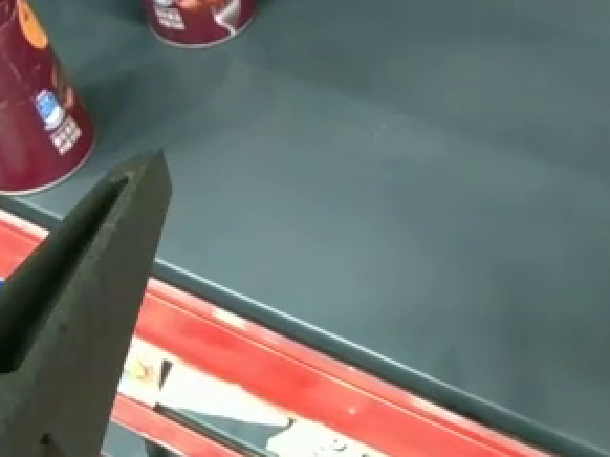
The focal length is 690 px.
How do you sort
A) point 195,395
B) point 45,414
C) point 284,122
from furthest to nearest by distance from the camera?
1. point 195,395
2. point 284,122
3. point 45,414

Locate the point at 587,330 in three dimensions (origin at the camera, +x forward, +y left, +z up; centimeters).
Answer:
(27.7, -11.8, -4.3)

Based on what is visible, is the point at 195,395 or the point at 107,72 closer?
the point at 107,72

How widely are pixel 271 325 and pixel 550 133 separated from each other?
169mm

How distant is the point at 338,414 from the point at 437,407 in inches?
1.87

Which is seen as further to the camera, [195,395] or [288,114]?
[195,395]

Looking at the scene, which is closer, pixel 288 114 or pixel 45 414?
pixel 45 414

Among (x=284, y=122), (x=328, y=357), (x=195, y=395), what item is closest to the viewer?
(x=328, y=357)

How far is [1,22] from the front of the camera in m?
0.28

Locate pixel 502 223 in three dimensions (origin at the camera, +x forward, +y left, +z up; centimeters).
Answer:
(31.0, -9.1, 0.2)

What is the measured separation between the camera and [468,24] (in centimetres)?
38.8

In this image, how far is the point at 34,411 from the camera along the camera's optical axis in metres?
0.08

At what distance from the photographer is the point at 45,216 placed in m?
0.34

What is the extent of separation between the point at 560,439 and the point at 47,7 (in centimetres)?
38.1

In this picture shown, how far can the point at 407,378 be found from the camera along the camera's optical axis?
0.28 m

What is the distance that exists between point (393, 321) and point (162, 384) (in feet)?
1.58

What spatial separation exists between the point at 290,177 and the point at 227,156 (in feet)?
0.12

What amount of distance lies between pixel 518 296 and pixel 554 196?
58 millimetres

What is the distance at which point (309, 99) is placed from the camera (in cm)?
36.5

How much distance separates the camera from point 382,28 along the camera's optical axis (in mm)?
391

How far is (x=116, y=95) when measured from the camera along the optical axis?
1.260 feet

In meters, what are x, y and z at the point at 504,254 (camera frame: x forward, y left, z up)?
(0.301, -0.090, -0.012)

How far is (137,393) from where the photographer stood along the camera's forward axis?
2.368 feet
